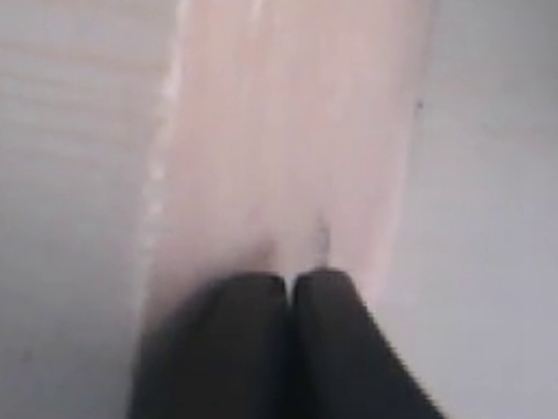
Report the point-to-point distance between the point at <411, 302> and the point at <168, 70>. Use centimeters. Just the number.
9.0
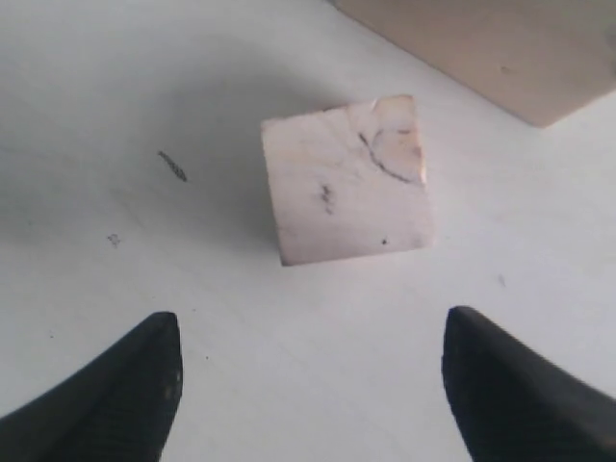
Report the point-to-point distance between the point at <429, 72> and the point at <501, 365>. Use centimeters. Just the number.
10.3
